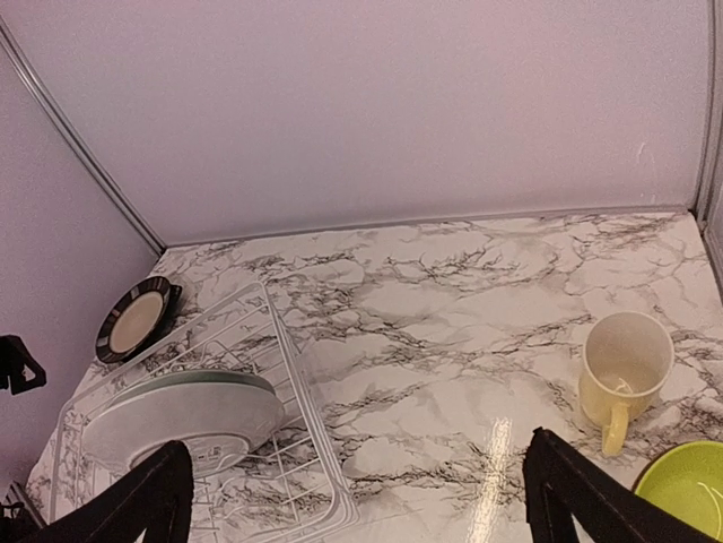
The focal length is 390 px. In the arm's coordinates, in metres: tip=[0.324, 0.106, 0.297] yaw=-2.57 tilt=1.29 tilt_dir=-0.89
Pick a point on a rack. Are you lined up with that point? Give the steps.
Rack: at (287, 494)
Going straight down, the gripper lands: below the image
Offset right in the image ≈ -0.192 m
Offset up in the image ≈ 0.075 m
Image right, in the arm's axes = (cos(yaw), sin(yaw)) = (cos(-2.57), sin(-2.57)) = (-0.841, -0.541)
Image up, in the arm's axes = (-sin(yaw), cos(yaw)) = (0.541, -0.841)
Move = offset right · image right + offset up · image up = -0.192 · (-0.841, -0.541) + 0.075 · (0.541, -0.841) = (0.202, 0.041) m
Target = tip + move = (0.324, 0.106) + (0.202, 0.041) = (0.526, 0.147) m
Length of the move = √(0.202² + 0.041²) = 0.206 m
Lined up (within 0.02 m)? 0.206 ≥ 0.02, so no
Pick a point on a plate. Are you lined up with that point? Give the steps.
Plate: at (221, 421)
Going straight down, the gripper lands: below the image
Offset right in the image ≈ -0.185 m
Offset up in the image ≈ 0.106 m
Image right, in the arm's axes = (cos(yaw), sin(yaw)) = (cos(-2.57), sin(-2.57)) = (-0.841, -0.541)
Image up, in the arm's axes = (-sin(yaw), cos(yaw)) = (0.541, -0.841)
Move = offset right · image right + offset up · image up = -0.185 · (-0.841, -0.541) + 0.106 · (0.541, -0.841) = (0.213, 0.011) m
Target = tip + move = (0.324, 0.106) + (0.213, 0.011) = (0.537, 0.117) m
Length of the move = √(0.213² + 0.011²) = 0.213 m
Lined up (within 0.02 m)? 0.213 ≥ 0.02, so no
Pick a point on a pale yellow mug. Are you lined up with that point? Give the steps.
Pale yellow mug: at (628, 356)
Going straight down, the gripper lands: below the image
Offset right in the image ≈ 0.180 m
Offset up in the image ≈ 0.121 m
Image right, in the arm's axes = (cos(yaw), sin(yaw)) = (cos(-2.57), sin(-2.57)) = (-0.841, -0.541)
Image up, in the arm's axes = (-sin(yaw), cos(yaw)) = (0.541, -0.841)
Move = offset right · image right + offset up · image up = 0.180 · (-0.841, -0.541) + 0.121 · (0.541, -0.841) = (-0.086, -0.199) m
Target = tip + move = (0.324, 0.106) + (-0.086, -0.199) = (0.238, -0.093) m
Length of the move = √((-0.086)² + (-0.199)²) = 0.217 m
Lined up (within 0.02 m)? 0.217 ≥ 0.02, so no
